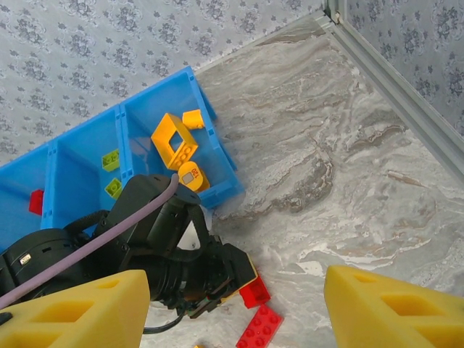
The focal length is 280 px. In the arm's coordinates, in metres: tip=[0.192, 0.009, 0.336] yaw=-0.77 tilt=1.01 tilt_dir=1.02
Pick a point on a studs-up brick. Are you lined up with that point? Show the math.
Studs-up brick: at (258, 335)
Where the gripper would land, going straight down: (320, 323)
Offset right in the picture: about -0.079 m
Offset up in the picture: about -0.011 m
Picture right, in the arm's axes = (cos(yaw), sin(yaw)) = (cos(-0.77), sin(-0.77)) = (0.718, -0.696)
Picture up, in the arm's axes = (-sin(yaw), cos(yaw)) = (0.696, 0.718)
Move = offset right * picture right + offset up * picture up = -0.079 * (0.718, -0.696) + (-0.011) * (0.696, 0.718) = (-0.064, 0.047) m
New position = tip + move = (0.192, 0.009) + (-0.064, 0.047) = (0.128, 0.056) m
Distance to move = sqrt((-0.064)^2 + 0.047^2) = 0.079 m
Lined up (within 0.02 m)? 0.079 >= 0.02, so no
